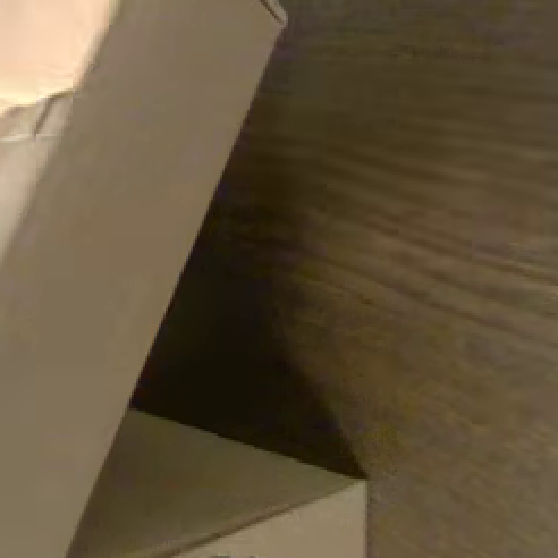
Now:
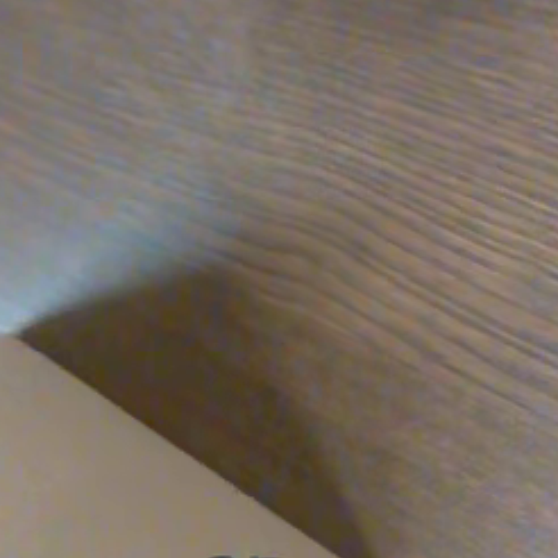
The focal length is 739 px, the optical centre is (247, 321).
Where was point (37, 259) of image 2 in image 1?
hidden
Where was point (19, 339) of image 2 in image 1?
hidden
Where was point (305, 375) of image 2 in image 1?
[306, 343]
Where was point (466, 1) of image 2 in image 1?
out of view
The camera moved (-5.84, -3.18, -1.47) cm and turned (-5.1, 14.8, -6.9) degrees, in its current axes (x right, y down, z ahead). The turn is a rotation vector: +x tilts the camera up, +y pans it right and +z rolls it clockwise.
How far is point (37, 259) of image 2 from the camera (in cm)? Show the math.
In image 1: hidden, so can't triangulate
Depth by eye ≈ 30.5 cm
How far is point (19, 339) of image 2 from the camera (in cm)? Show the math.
In image 1: hidden, so can't triangulate
Depth by eye ≈ 31.6 cm
